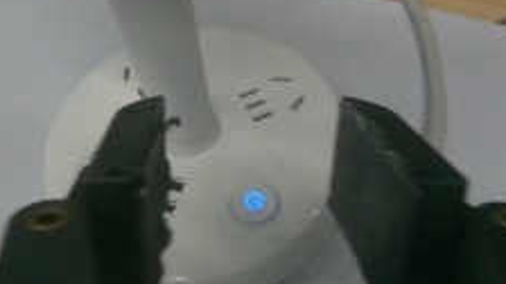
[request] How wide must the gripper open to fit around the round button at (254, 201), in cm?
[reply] 1.6 centimetres
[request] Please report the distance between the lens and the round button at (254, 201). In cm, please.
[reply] 16.4 centimetres
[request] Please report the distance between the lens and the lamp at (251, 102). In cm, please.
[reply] 19.1 centimetres
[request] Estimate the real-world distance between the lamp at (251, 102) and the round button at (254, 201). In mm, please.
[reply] 43 millimetres
